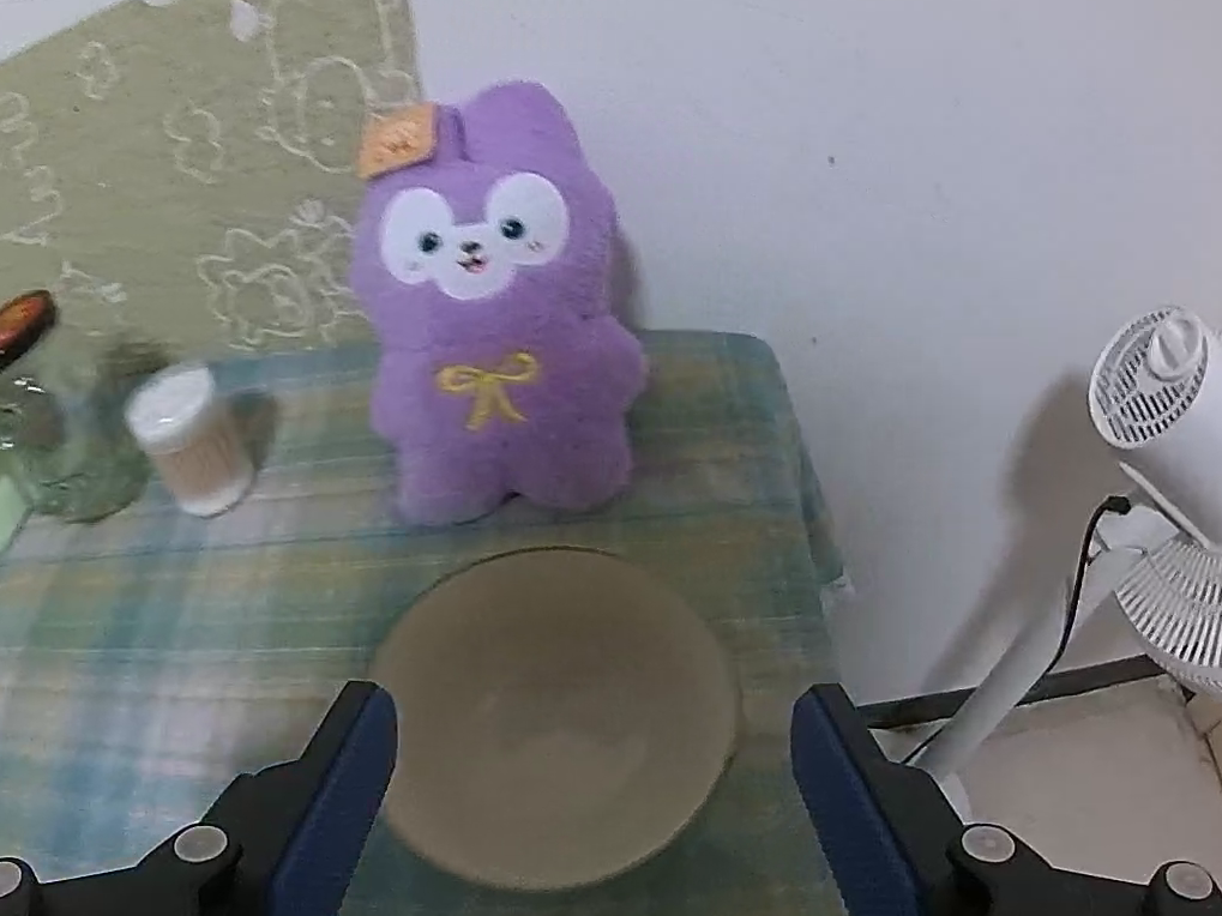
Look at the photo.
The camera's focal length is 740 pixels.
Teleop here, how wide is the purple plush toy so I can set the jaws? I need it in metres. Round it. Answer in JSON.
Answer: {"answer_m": 0.12}
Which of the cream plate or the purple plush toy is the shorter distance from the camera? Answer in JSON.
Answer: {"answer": "cream plate"}
